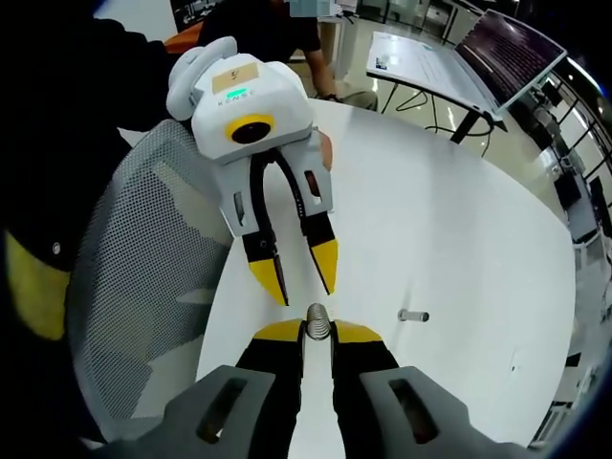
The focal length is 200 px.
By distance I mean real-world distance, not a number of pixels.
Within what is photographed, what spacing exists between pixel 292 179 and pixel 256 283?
0.157 metres

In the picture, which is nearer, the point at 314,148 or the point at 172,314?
the point at 314,148

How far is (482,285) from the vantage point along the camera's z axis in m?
0.252

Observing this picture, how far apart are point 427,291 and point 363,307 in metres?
0.101

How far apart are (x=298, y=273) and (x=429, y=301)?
0.631 ft

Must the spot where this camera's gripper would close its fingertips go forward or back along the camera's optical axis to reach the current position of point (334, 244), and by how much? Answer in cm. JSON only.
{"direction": "forward", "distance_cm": 3.2}

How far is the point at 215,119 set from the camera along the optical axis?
77 millimetres

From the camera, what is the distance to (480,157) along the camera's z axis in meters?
0.359

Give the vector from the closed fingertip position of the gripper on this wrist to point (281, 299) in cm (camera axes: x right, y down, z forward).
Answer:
(-3.1, -0.6, 3.9)

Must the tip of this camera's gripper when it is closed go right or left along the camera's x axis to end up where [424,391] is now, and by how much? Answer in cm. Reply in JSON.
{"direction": "right", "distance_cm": 3.0}

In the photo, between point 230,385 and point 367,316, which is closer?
point 230,385

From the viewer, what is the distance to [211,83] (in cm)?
7.6

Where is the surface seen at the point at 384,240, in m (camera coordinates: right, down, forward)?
(0.101, 0.010, 0.276)

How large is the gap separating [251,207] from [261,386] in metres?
0.125

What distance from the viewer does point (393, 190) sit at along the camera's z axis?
306 millimetres

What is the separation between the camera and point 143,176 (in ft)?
0.502

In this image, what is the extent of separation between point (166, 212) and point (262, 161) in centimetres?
13.8

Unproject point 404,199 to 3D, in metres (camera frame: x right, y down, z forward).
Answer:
(0.147, -0.055, 0.301)

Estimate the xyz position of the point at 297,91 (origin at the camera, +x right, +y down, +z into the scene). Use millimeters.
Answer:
(-8, -70, 82)

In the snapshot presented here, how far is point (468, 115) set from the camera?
377mm

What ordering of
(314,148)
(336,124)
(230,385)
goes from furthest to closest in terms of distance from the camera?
(336,124) > (314,148) > (230,385)

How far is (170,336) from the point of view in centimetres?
20.3

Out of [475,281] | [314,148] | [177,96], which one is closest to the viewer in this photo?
[177,96]

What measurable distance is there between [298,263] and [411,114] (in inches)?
71.38

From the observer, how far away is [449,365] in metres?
0.209

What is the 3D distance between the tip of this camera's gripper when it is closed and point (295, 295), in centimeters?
12.7

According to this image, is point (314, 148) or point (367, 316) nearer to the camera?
point (314, 148)
